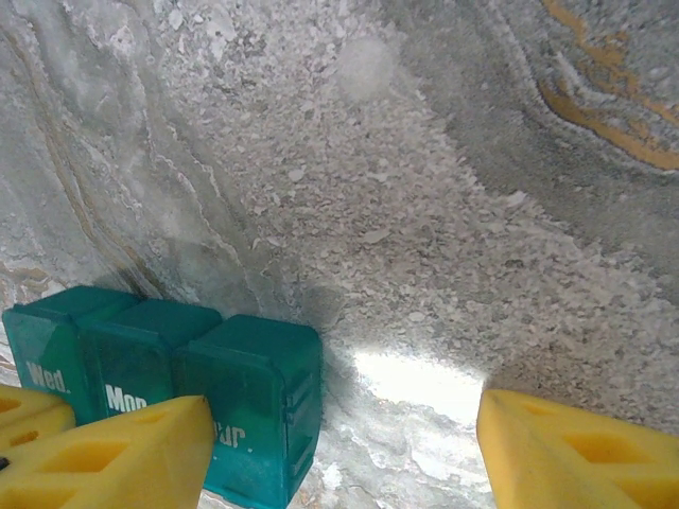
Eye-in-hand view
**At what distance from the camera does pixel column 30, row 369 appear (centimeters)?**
The depth of pixel column 30, row 369 is 11.2 cm.

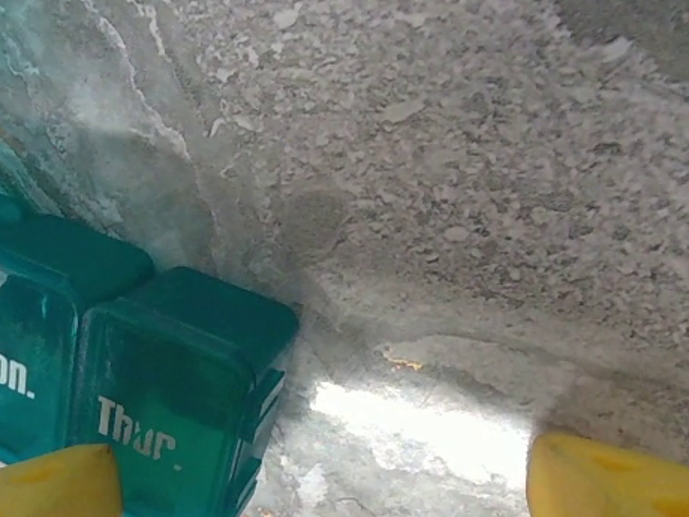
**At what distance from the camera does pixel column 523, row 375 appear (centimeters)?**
The depth of pixel column 523, row 375 is 9.5 cm.

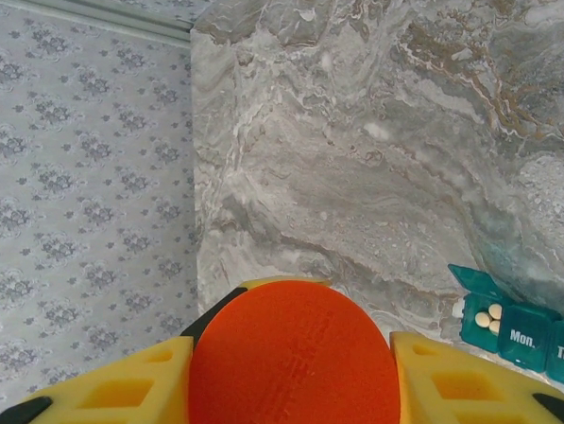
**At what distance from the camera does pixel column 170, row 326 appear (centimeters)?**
The depth of pixel column 170, row 326 is 75.3 cm.

